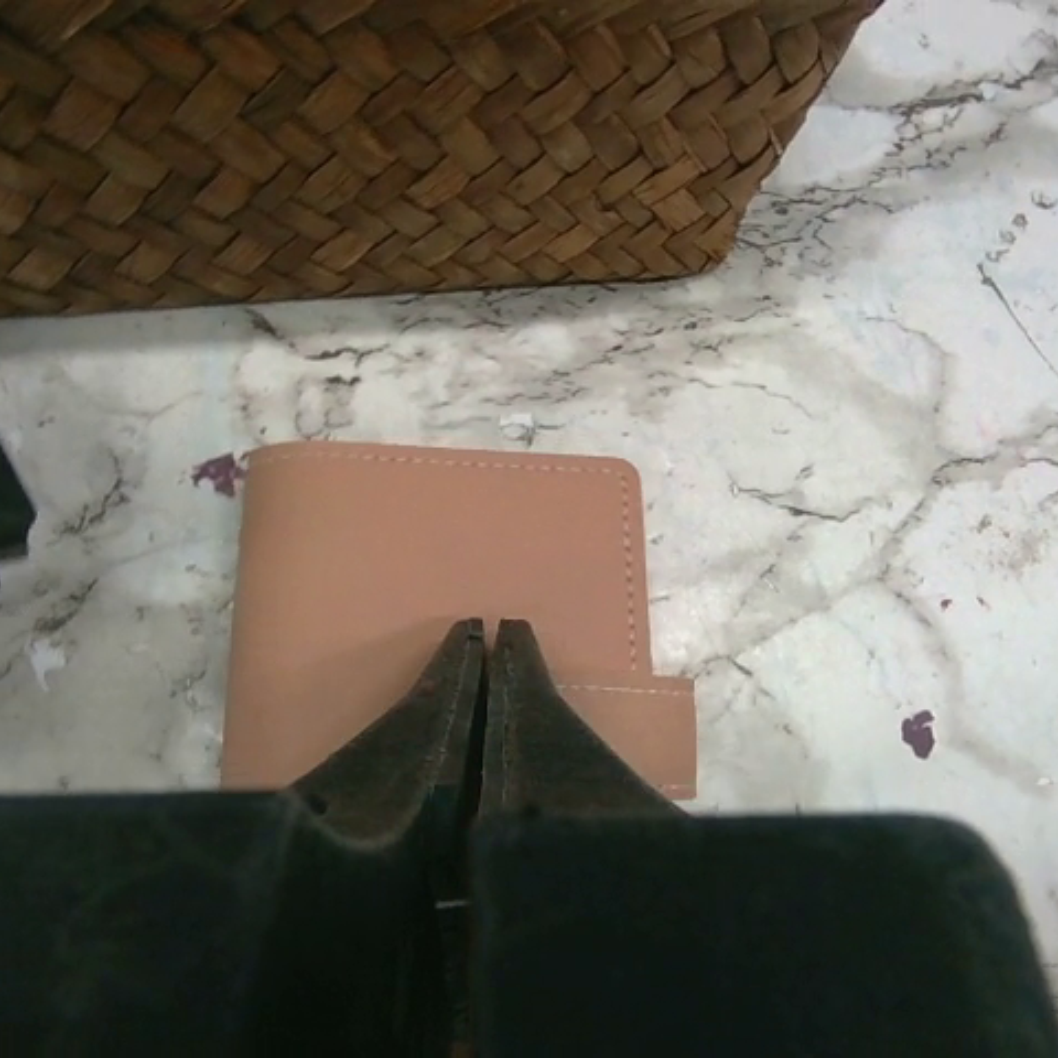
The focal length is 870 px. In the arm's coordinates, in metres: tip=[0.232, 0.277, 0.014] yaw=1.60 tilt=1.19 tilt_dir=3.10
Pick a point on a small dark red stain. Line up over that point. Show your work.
Small dark red stain: pixel (915, 728)
Where the gripper would land: (481, 667)
Gap right in the image ≈ 0.092 m
Gap up in the image ≈ -0.012 m
Image right, in the arm's axes = (cos(yaw), sin(yaw)) = (cos(1.60), sin(1.60)) = (-0.029, 1.000)
Image up, in the arm's axes = (-sin(yaw), cos(yaw)) = (-1.000, -0.029)
Move = gap right · image right + gap up · image up = 0.092 · (-0.029, 1.000) + (-0.012) · (-1.000, -0.029) = (0.009, 0.092) m
Target = tip + move = (0.232, 0.277) + (0.009, 0.092) = (0.241, 0.369) m
Distance to move = √(0.009² + 0.092²) = 0.092 m
Lined up before the move (within 0.02 m)? 0.092 ≥ 0.02, so no
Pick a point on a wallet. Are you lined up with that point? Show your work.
Wallet: pixel (373, 545)
Where the gripper would land: (481, 667)
Gap right in the image ≈ -0.021 m
Gap up in the image ≈ 0.019 m
Image right, in the arm's axes = (cos(yaw), sin(yaw)) = (cos(1.60), sin(1.60)) = (-0.029, 1.000)
Image up, in the arm's axes = (-sin(yaw), cos(yaw)) = (-1.000, -0.029)
Move = gap right · image right + gap up · image up = -0.021 · (-0.029, 1.000) + 0.019 · (-1.000, -0.029) = (-0.018, -0.022) m
Target = tip + move = (0.232, 0.277) + (-0.018, -0.022) = (0.214, 0.255) m
Distance to move = √((-0.018)² + (-0.022)²) = 0.028 m
Lined up (within 0.02 m)? 0.028 ≥ 0.02, so no
